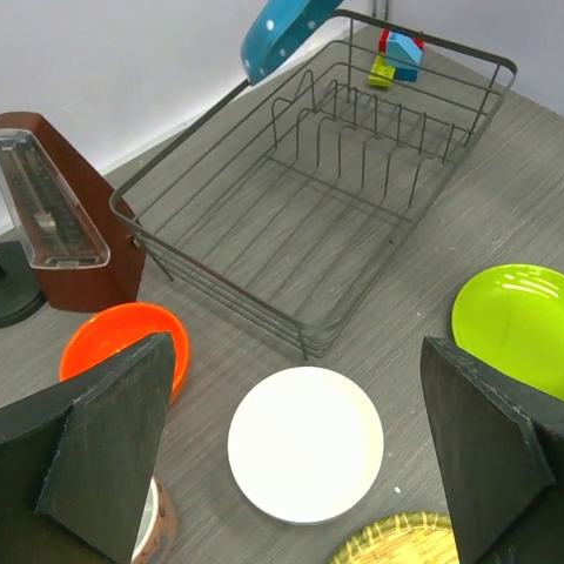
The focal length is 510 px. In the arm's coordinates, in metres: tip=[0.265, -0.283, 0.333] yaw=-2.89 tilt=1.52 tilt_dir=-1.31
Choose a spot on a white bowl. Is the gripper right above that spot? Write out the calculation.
White bowl: pixel (306, 434)
Going straight down, the gripper lands at: (317, 547)
Error right in the image ≈ -0.006 m
Error up in the image ≈ 0.069 m
Image right, in the arm's axes = (cos(yaw), sin(yaw)) = (cos(-2.89), sin(-2.89)) = (-0.969, -0.249)
Image up, in the arm's axes = (-sin(yaw), cos(yaw)) = (0.249, -0.969)
Move = error right · image right + error up · image up = -0.006 · (-0.969, -0.249) + 0.069 · (0.249, -0.969) = (0.023, -0.065) m
New position = tip + move = (0.265, -0.283) + (0.023, -0.065) = (0.288, -0.348) m
Length of the move = √(0.023² + (-0.065)²) = 0.069 m
Lined up (within 0.02 m)? 0.069 ≥ 0.02, so no
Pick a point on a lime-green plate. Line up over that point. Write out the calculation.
Lime-green plate: pixel (530, 322)
Going straight down, the gripper lands at: (317, 547)
Error right in the image ≈ 0.214 m
Error up in the image ≈ 0.196 m
Image right, in the arm's axes = (cos(yaw), sin(yaw)) = (cos(-2.89), sin(-2.89)) = (-0.969, -0.249)
Image up, in the arm's axes = (-sin(yaw), cos(yaw)) = (0.249, -0.969)
Move = error right · image right + error up · image up = 0.214 · (-0.969, -0.249) + 0.196 · (0.249, -0.969) = (-0.159, -0.243) m
New position = tip + move = (0.265, -0.283) + (-0.159, -0.243) = (0.106, -0.526) m
Length of the move = √((-0.159)² + (-0.243)²) = 0.290 m
Lined up before the move (within 0.02 m)? 0.290 ≥ 0.02, so no
